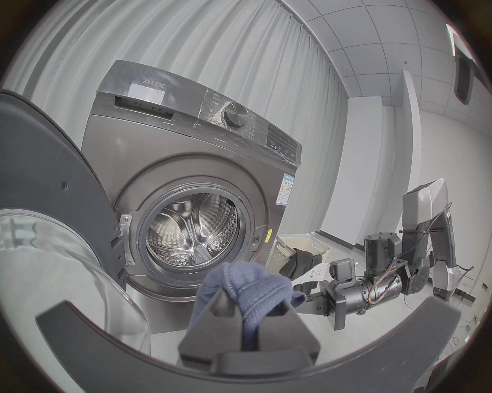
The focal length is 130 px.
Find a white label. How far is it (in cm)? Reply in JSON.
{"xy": [282, 198], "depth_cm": 47.0}
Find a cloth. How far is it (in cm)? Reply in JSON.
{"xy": [301, 262], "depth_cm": 64.1}
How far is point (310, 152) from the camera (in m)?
1.467
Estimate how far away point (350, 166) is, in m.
1.946
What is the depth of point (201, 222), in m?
0.631
